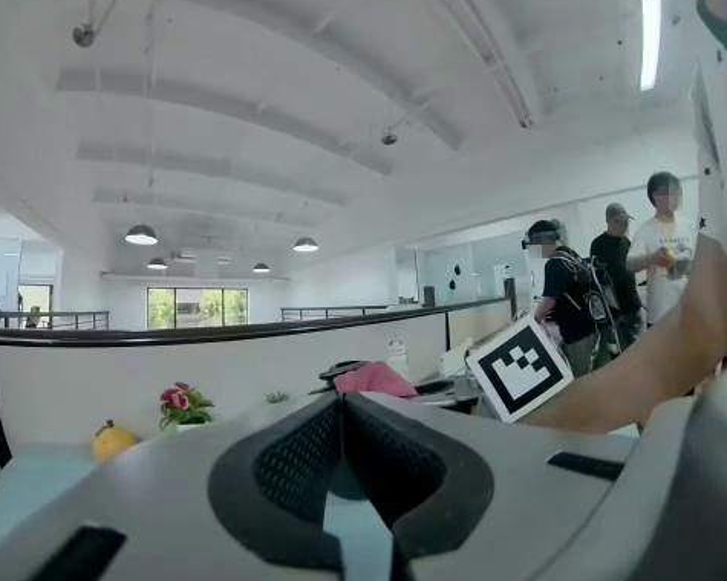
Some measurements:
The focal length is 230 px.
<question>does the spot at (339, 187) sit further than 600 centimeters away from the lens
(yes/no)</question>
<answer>No</answer>
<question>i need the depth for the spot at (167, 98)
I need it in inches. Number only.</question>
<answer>64.6</answer>
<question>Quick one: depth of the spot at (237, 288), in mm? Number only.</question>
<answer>5303</answer>
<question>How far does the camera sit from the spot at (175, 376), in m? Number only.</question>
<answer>0.419</answer>
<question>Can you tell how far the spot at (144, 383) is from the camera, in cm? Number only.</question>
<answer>36.9</answer>
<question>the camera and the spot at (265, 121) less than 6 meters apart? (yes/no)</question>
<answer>Yes</answer>
